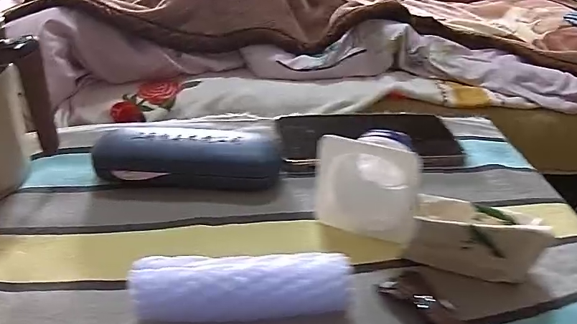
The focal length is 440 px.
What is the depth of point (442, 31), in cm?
89.0
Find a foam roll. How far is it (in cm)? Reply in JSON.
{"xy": [182, 289], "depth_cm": 19.7}
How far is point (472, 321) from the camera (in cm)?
23.4
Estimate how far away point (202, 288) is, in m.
0.20
